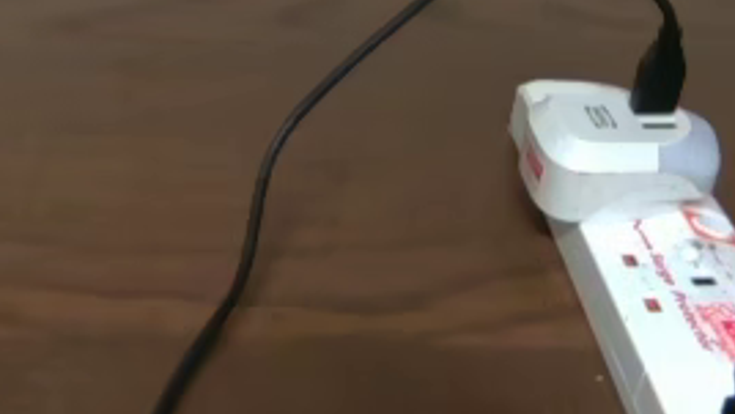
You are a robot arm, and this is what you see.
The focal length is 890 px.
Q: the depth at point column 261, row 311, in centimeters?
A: Approx. 33.8 cm.
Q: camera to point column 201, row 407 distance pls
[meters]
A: Approx. 0.302 m.
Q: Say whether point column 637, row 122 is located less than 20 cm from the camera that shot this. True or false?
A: False.
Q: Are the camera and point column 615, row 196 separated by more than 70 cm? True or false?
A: False.
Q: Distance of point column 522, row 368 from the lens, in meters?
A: Approx. 0.328 m.
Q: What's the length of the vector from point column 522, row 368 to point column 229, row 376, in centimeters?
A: Approx. 10.2 cm.
